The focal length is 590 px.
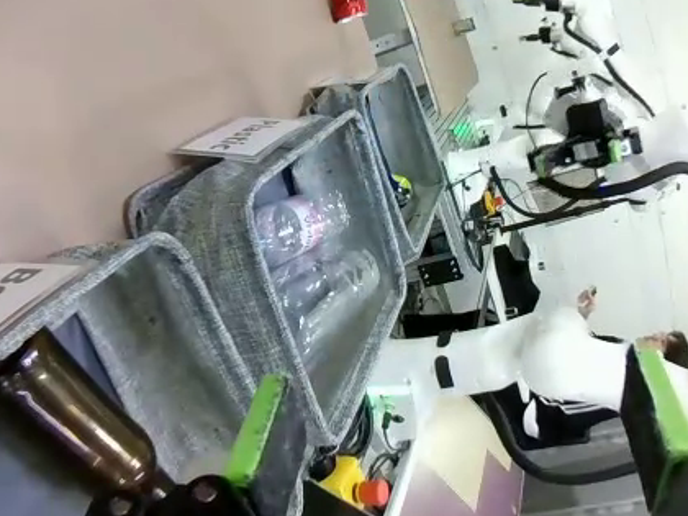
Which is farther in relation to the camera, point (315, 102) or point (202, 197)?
point (315, 102)

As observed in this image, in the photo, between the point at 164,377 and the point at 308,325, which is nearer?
the point at 164,377

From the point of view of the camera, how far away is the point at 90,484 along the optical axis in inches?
12.99

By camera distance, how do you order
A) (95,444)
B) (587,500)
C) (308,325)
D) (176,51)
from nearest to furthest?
(95,444), (176,51), (308,325), (587,500)

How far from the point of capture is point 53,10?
0.37 m

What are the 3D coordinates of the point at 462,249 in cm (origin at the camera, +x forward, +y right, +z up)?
(202.7, 41.0, 2.6)

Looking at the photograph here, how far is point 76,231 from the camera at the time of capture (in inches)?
14.67

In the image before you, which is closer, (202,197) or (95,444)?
(95,444)

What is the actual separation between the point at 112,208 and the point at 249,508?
1.168 ft

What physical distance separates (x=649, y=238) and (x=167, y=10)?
335.4 cm

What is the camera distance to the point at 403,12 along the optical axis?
1732 mm

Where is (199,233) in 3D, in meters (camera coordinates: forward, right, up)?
(0.396, -0.099, 0.016)

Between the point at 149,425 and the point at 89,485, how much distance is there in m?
0.07

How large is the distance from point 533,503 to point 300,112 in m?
3.17

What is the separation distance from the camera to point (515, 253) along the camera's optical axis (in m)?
2.25

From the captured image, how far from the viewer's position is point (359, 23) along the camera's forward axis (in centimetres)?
101.1

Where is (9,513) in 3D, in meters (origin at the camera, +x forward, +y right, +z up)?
(0.273, -0.185, -0.145)

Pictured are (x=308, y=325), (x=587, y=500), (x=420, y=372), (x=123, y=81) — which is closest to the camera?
(x=123, y=81)

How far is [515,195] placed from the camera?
226.5 cm

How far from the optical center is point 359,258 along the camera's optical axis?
26.44 inches

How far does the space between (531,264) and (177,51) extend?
207.0 cm

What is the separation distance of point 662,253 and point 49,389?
3594 mm

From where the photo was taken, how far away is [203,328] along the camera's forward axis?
14.26 inches
